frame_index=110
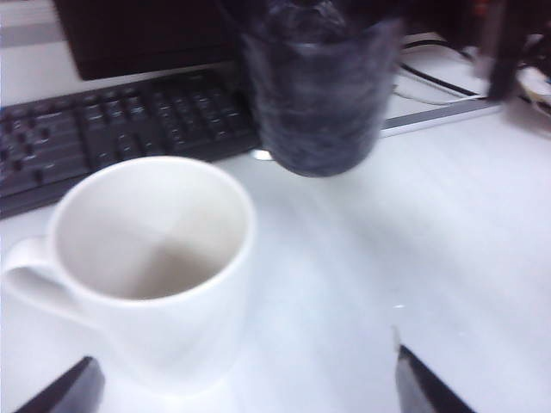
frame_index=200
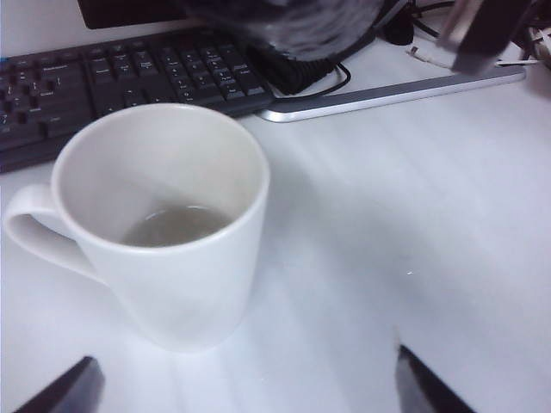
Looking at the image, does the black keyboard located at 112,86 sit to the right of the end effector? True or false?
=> false
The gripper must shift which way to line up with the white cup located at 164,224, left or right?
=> left
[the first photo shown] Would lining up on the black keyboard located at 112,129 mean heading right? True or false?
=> false
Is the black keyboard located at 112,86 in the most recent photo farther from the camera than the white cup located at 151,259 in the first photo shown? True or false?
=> true
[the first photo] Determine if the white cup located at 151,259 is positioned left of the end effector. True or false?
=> true
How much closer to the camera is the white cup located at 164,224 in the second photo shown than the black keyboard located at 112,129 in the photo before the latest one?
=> 11.9 centimetres
